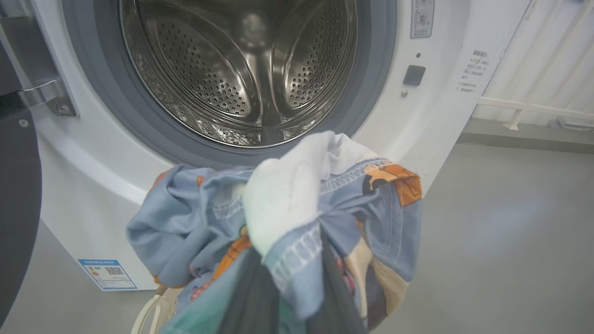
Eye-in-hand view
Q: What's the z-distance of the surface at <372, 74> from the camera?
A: 24.7 cm.
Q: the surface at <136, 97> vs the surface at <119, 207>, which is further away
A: The surface at <119, 207>.
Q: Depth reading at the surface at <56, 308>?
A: 39.5 cm.
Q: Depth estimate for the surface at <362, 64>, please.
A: 24.8 cm.
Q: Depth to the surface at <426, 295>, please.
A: 49.3 cm.
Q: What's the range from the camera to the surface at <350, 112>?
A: 26.9 cm.
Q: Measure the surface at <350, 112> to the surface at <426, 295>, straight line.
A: 47.3 cm.
